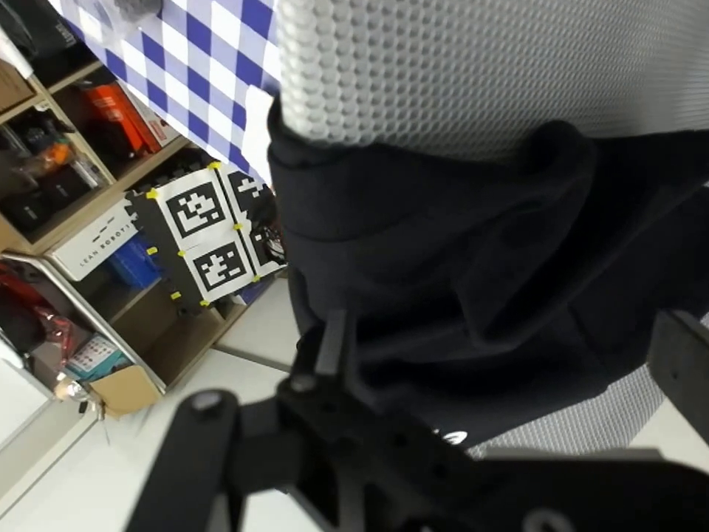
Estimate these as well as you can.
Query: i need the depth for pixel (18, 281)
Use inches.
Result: about 73.2 in
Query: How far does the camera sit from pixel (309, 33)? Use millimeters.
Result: about 133 mm
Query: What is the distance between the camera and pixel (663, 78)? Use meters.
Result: about 0.269 m
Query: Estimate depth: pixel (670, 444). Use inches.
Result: about 45.9 in
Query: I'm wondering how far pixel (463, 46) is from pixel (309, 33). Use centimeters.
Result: about 5.1 cm
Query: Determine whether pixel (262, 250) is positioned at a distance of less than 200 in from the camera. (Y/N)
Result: Y
